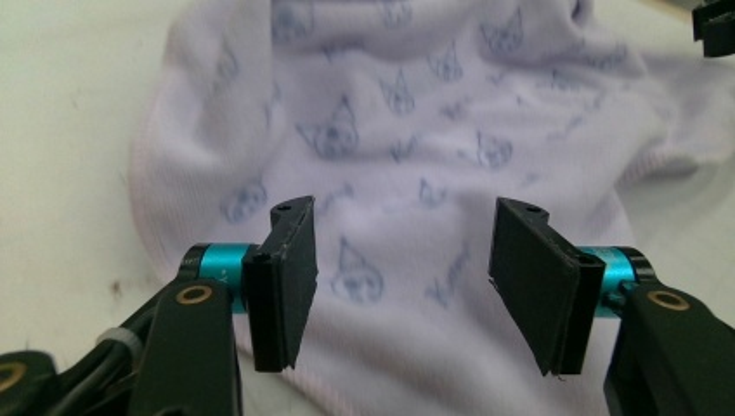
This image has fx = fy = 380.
- Which is farther from the spot the photo was taken from, the towel near (408, 156) or the surface at (318, 347)?
- I think the towel near (408, 156).
- Give me the depth of the surface at (45, 312). A rough figure will do.
- Estimated at 12 centimetres.
- Give me the depth of the surface at (82, 273). A rough figure will do.
- Maybe 13 centimetres.
- distance camera the surface at (429, 309)
A rough figure will do.
- Roughly 12 centimetres from the viewpoint.
- How far back from the surface at (458, 236) is the surface at (302, 30) along the optical axis? A rough figure will do.
- Estimated 4 centimetres.
- Is the surface at (77, 89) less than 50 centimetres out from the lens? True or false?
- true
